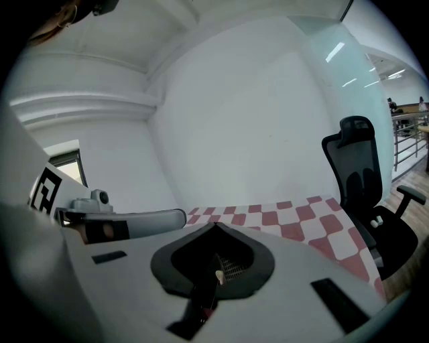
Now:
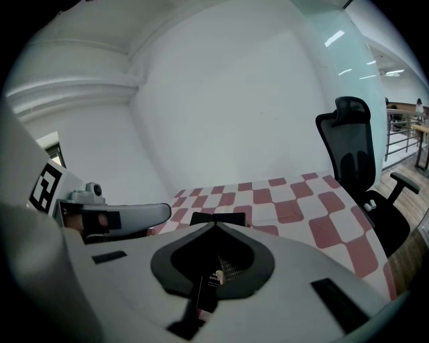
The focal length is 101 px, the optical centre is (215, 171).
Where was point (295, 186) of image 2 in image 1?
[300, 209]
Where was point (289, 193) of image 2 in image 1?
[294, 216]
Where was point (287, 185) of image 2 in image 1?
[293, 209]
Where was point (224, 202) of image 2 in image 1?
[235, 222]
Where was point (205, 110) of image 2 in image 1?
[218, 133]
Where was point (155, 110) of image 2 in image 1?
[172, 130]
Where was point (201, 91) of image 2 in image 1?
[215, 115]
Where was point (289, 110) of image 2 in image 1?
[297, 132]
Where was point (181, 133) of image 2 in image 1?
[195, 153]
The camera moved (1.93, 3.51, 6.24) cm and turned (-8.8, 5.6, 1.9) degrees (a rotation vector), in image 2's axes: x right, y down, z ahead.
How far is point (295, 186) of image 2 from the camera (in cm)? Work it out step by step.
Same point in image 1: (300, 209)
Lens distortion: too large to triangulate
Depth ≈ 31.5 cm
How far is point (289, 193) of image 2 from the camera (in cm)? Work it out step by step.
Same point in image 1: (294, 216)
Lens distortion: too large to triangulate
Depth ≈ 30.0 cm
